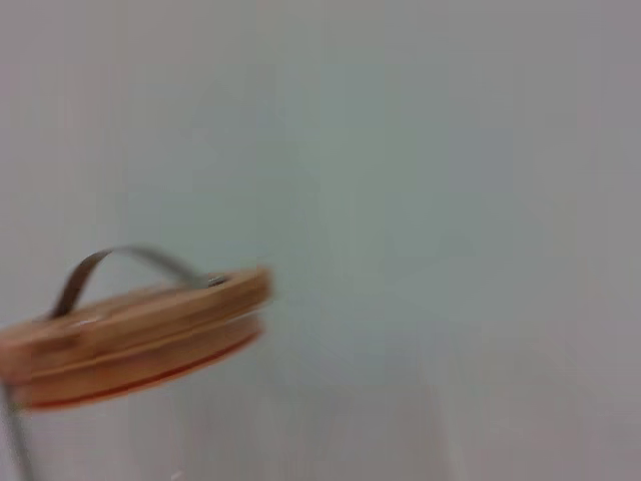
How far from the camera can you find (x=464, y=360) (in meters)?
0.41

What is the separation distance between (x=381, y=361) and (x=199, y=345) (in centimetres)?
18.7

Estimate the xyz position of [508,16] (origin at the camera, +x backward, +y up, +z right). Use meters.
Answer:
(-0.357, 0.132, 0.105)

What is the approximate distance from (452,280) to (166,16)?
11.13 inches

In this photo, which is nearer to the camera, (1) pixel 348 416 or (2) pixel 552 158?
(2) pixel 552 158

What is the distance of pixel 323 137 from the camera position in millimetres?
427

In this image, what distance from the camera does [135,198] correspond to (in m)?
0.50

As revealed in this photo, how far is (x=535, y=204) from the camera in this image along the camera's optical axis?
1.223ft

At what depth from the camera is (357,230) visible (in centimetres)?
43.1

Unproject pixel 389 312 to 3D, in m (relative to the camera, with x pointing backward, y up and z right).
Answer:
(-0.433, -0.050, 0.044)

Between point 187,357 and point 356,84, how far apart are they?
218 mm

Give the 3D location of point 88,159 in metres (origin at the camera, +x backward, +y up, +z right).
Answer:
(-0.493, 0.066, -0.192)

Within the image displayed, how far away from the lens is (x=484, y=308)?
15.81 inches

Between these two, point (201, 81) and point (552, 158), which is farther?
point (201, 81)

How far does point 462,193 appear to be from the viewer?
39.2cm

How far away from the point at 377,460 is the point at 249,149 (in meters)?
0.25

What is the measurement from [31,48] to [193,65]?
0.453ft

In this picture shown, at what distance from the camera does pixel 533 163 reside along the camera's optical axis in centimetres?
36.8

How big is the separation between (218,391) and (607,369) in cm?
29.6

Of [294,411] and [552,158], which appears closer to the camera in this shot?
[552,158]

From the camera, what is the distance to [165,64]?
463mm
